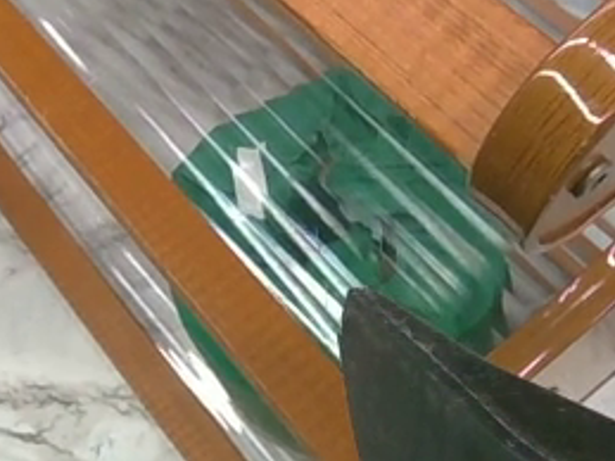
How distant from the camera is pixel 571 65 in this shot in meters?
0.112

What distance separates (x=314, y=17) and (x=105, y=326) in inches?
11.78

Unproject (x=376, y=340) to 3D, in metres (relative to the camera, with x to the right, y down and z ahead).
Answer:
(0.009, 0.015, 0.129)

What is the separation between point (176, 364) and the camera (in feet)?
1.377

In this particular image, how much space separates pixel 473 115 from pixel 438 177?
0.511 ft

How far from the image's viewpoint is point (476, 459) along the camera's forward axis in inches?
3.64

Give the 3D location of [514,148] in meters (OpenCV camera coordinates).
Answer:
(0.024, -0.010, 0.117)

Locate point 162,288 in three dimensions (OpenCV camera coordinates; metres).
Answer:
(-0.068, 0.027, 0.433)

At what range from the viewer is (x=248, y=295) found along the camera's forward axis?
0.877ft

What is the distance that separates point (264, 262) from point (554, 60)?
0.596 ft

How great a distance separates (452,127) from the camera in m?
0.130

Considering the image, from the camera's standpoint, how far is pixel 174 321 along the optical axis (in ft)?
1.409

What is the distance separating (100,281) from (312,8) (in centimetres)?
30.3

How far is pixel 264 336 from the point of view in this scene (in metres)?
0.262

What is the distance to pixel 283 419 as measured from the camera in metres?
0.253

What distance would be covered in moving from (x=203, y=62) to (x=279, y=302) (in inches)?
9.50

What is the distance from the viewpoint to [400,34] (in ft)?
0.444
